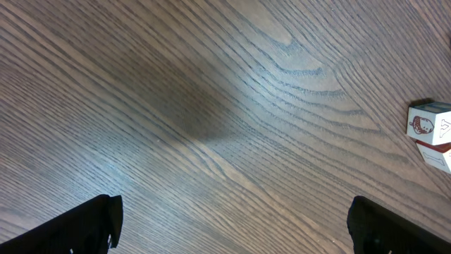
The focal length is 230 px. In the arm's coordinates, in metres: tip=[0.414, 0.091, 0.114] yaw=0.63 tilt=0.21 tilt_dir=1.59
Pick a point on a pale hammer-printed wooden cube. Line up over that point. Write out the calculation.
Pale hammer-printed wooden cube: at (430, 116)
Spot straight below the gripper: (209, 126)
Gap right in the picture ≈ 0.199 m
Gap up in the picture ≈ 0.012 m
Picture right, in the arm's axes = (cos(yaw), sin(yaw)) = (cos(0.63), sin(0.63)) = (0.808, 0.589)
Picture up, in the arm's axes = (-sin(yaw), cos(yaw)) = (-0.589, 0.808)
Move = gap right · picture right + gap up · picture up = 0.199 · (0.808, 0.589) + 0.012 · (-0.589, 0.808) = (0.154, 0.127) m
Goal = tip + move = (0.414, 0.091) + (0.154, 0.127) = (0.568, 0.218) m
Distance to move = √(0.154² + 0.127²) = 0.200 m
Lined up before moving (within 0.02 m)? 0.200 ≥ 0.02, so no
